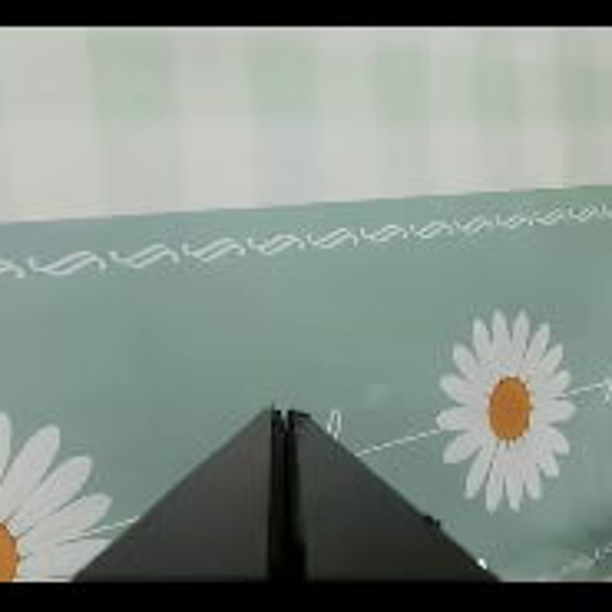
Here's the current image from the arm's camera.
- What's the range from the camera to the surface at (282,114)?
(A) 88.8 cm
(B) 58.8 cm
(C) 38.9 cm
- (C) 38.9 cm
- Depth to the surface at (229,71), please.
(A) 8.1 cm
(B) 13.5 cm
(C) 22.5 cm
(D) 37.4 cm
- (D) 37.4 cm
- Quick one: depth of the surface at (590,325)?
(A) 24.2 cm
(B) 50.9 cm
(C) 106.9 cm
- (B) 50.9 cm
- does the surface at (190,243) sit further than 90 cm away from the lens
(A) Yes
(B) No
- (B) No
